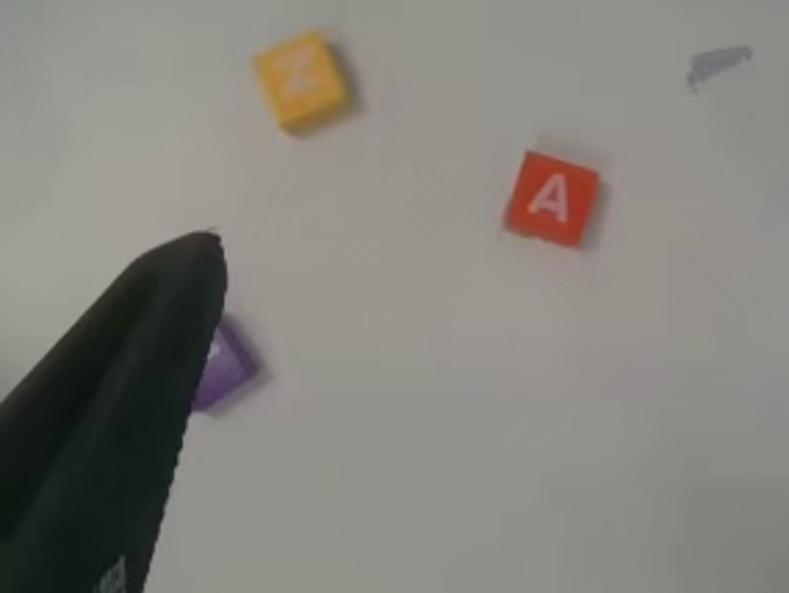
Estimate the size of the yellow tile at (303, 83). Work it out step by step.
True size ≈ 3.3 cm
Edge pixels: (285, 42), (320, 121)
Size in pixels = √((320 − 285)² + (121 − 42)²) = 86 px
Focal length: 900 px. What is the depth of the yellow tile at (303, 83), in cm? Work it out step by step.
Distance from the camera = focal length × true size ÷ size in pixels = 900 × 3.3 ÷ 86 = 34.5 cm
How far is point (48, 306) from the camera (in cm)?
35.8
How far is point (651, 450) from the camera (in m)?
0.35
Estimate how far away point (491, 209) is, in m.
0.36
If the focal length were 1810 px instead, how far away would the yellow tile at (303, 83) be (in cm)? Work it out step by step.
Distance from the camera = focal length × true size ÷ size in pixels = 1810 × 3.3 ÷ 86 = 69.5 cm
